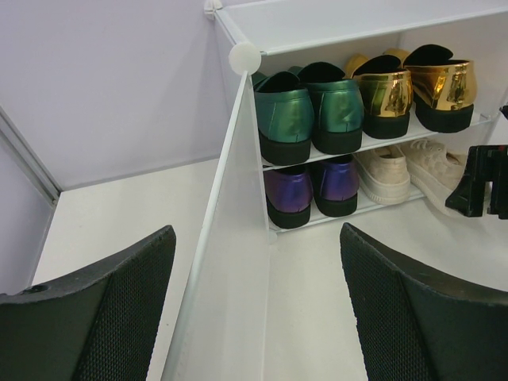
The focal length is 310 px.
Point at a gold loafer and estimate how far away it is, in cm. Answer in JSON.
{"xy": [443, 79], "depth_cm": 45.5}
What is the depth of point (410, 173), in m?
0.577
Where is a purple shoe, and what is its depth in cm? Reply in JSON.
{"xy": [288, 186], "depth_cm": 50.6}
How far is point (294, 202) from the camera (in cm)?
51.9
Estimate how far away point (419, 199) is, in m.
0.594
